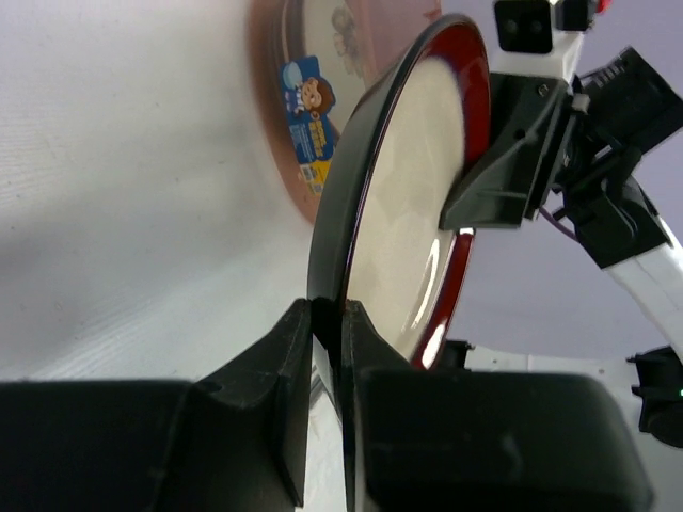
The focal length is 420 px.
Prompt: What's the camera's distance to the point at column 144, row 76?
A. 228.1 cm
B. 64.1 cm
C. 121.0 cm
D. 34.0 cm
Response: D

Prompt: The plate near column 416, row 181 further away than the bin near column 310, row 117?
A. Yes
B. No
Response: B

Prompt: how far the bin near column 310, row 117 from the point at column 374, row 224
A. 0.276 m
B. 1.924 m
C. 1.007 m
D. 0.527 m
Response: A

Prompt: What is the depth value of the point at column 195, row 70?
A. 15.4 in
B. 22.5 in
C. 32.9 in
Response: A

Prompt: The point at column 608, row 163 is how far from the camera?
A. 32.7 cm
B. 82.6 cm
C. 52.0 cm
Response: A

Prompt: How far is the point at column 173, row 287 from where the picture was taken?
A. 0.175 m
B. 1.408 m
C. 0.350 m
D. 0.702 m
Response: C

